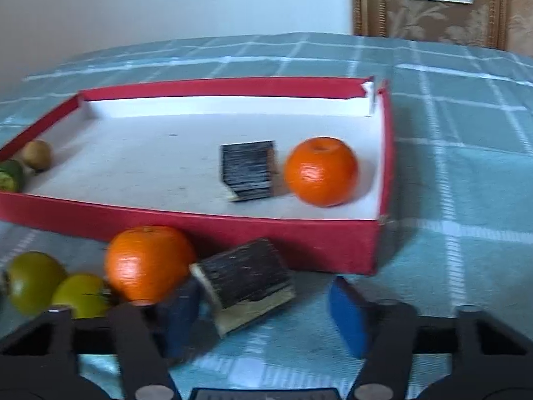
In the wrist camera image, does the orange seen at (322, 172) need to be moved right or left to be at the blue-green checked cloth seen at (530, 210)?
right
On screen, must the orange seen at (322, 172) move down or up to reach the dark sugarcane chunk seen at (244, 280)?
down
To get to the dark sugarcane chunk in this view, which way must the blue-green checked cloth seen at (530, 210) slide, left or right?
left
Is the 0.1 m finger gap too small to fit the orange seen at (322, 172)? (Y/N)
N
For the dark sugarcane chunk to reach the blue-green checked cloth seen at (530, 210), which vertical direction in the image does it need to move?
up
